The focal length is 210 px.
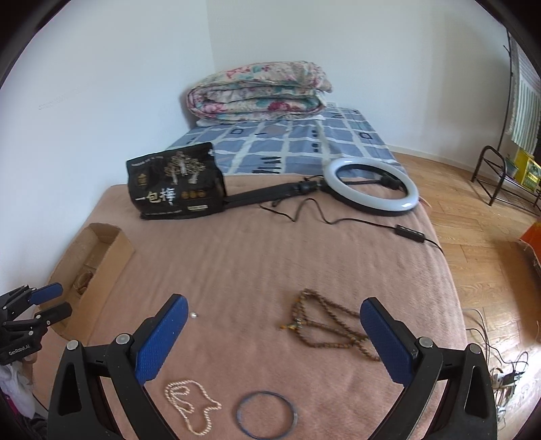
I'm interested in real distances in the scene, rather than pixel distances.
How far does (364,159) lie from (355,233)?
0.303 m

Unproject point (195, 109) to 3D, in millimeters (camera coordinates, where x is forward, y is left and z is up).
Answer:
(907, 411, 667)

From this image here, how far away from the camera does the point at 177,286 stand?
316 mm

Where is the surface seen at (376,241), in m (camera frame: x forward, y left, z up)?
(0.350, -0.192, -0.012)

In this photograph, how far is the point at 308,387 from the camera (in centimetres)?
20.0

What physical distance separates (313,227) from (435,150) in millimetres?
1662

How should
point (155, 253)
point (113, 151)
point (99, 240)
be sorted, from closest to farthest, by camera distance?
point (155, 253), point (99, 240), point (113, 151)

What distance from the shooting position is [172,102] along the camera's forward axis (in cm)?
82.5

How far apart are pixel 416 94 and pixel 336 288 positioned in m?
1.598

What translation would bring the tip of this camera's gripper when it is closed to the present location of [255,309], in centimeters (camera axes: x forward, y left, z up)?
(15.3, 2.6, -6.9)

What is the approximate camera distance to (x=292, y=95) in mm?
843

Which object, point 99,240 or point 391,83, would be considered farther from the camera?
point 391,83

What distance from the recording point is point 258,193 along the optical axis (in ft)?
1.444

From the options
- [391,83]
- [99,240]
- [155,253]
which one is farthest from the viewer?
[391,83]

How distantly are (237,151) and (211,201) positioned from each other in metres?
0.360

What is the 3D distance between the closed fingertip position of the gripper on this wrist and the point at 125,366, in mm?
97

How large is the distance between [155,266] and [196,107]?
94.0 centimetres

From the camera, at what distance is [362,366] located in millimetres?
208

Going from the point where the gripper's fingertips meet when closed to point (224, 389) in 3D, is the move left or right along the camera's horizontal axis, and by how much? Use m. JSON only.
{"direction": "left", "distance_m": 0.062}

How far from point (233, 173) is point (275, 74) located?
60.6 centimetres

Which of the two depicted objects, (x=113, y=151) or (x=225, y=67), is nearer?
(x=113, y=151)

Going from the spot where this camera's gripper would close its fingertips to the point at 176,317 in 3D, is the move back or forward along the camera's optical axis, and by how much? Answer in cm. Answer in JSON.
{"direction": "back", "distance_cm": 3.7}

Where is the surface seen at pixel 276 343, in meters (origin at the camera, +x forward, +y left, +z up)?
(0.244, -0.006, -0.141)

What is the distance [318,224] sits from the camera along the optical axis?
1.286ft

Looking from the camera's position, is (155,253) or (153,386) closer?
(153,386)

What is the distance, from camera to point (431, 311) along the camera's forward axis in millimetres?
238

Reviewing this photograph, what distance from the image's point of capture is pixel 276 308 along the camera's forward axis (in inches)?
11.05
